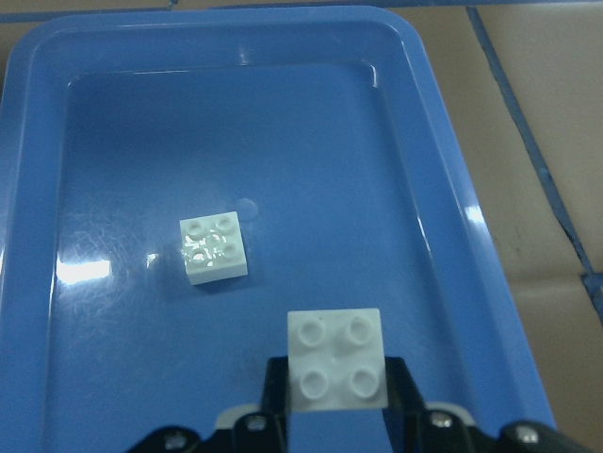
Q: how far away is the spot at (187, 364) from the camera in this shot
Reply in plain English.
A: The spot at (187, 364) is at a depth of 9.0in.
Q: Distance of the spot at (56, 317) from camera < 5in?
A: No.
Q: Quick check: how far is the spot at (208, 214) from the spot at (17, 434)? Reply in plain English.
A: In the real scene, the spot at (208, 214) and the spot at (17, 434) are separated by 5.6in, point to point.
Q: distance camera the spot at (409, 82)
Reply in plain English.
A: In camera coordinates, the spot at (409, 82) has a depth of 11.2in.
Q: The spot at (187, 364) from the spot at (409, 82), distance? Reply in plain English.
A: The distance separating the spot at (187, 364) and the spot at (409, 82) is roughly 8.6in.
